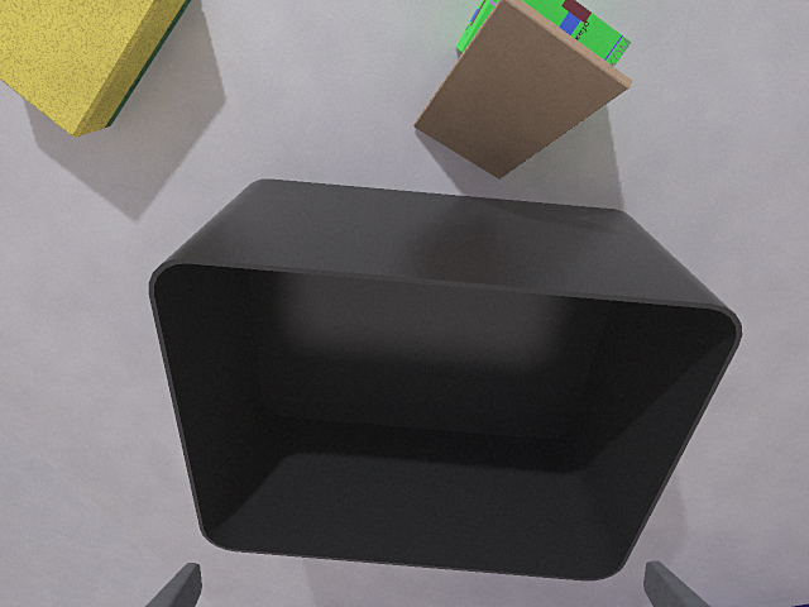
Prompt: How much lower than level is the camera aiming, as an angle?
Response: 60°

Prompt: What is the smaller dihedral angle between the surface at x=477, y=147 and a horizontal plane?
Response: 50°

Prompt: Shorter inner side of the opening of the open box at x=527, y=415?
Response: 19.9 cm

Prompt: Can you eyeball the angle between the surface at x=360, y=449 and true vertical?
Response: 0°

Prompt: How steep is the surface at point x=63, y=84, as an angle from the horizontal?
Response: 0°

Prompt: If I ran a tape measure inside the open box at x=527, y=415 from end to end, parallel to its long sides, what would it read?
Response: 25.6 cm

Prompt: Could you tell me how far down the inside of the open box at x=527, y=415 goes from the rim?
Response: 11.9 cm

